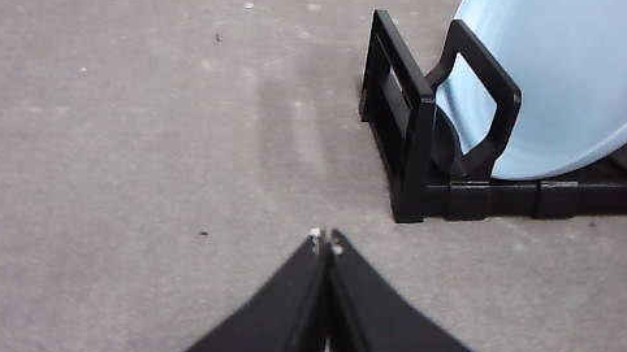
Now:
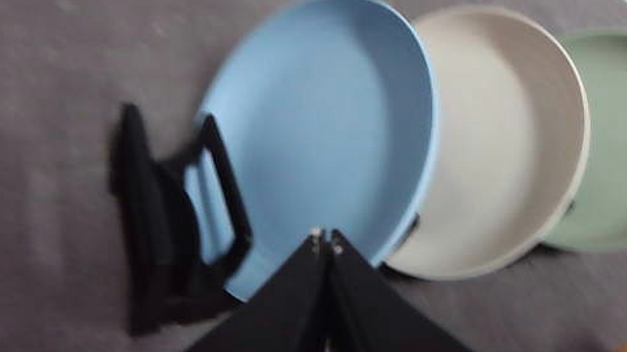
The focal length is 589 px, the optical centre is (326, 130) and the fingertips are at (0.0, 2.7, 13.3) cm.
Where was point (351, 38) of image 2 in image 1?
out of view
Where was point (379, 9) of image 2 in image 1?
out of view
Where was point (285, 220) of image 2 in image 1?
[549, 114]
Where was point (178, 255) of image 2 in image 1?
[435, 150]
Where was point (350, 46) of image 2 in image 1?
out of view
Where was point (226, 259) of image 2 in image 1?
[491, 136]
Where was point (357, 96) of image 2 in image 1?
out of view
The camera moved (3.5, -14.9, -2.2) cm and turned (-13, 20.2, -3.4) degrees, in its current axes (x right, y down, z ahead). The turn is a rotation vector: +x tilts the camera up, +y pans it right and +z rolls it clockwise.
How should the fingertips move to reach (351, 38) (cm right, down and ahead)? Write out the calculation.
Same point in image 1: out of view, so can't triangulate
Depth ≈ 38.5 cm
Right of the camera = (x − centre x) × depth / focal length = (351 − 326) × 38.5 / 589 = 1.6 cm
Down from the camera = (y − centre y) × depth / focal length = (38 − 130) × 38.5 / 589 = -6.0 cm
Offset = (right, down, depth) − fingertips = (1.6, -6.0, 38.5) − (0.0, 2.7, 13.3) = (1.6, -8.7, 25.2) cm
Is that point where the fingertips would close? no
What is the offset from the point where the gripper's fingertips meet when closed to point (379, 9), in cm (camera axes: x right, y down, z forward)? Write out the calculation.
Same point in image 1: out of view, so can't triangulate
Depth ≈ 35.5 cm
Right of the camera = (x − centre x) × depth / focal length = (379 − 326) × 35.5 / 589 = 3.2 cm
Down from the camera = (y − centre y) × depth / focal length = (9 − 130) × 35.5 / 589 = -7.3 cm
Offset = (right, down, depth) − fingertips = (3.2, -7.3, 35.5) − (0.0, 2.7, 13.3) = (3.2, -10.0, 22.2) cm
Is that point where the fingertips would close? no
